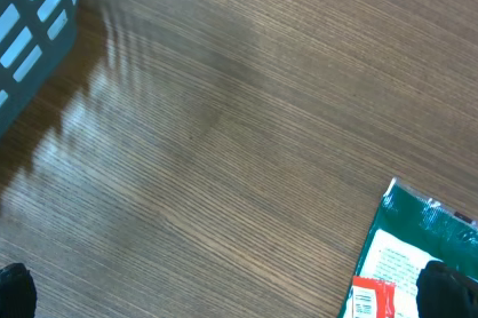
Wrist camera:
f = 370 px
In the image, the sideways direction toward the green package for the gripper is right.
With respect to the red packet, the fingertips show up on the left side of the frame.
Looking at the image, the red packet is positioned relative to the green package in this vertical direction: down.
